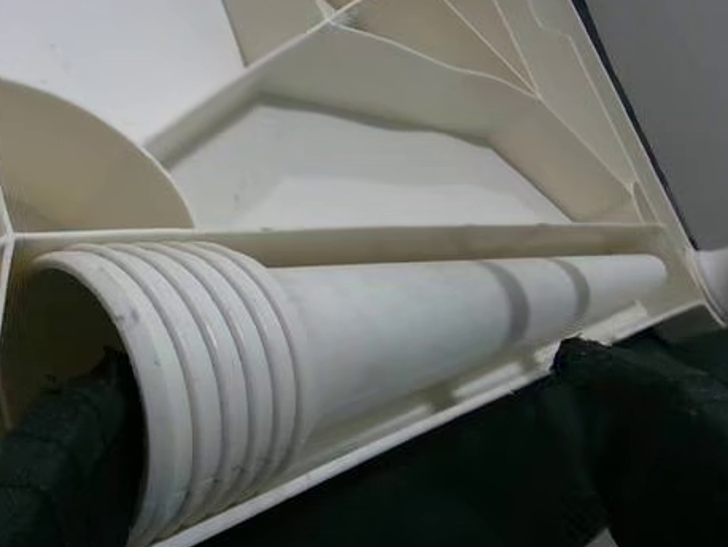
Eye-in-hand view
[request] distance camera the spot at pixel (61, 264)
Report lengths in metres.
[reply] 0.085 metres
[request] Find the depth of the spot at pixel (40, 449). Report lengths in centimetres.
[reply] 6.4 centimetres
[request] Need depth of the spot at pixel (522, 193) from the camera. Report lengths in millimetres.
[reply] 320 millimetres
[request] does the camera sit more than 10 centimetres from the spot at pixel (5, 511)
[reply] no
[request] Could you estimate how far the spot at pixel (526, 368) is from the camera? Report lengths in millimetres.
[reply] 227 millimetres
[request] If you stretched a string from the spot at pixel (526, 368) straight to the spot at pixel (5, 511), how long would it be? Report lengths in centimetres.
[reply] 19.3 centimetres
